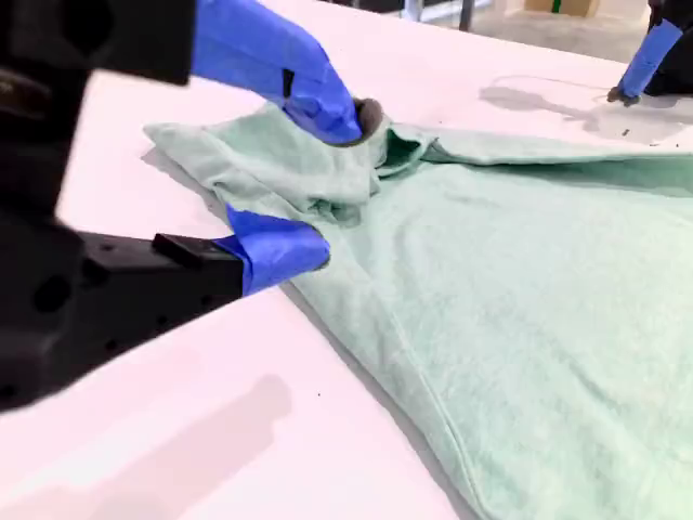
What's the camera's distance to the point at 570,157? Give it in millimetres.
Roughly 286 mm.
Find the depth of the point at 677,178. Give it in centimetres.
Somewhere near 28.6 cm.
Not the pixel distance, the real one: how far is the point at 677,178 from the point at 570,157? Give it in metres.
About 0.064 m apart.
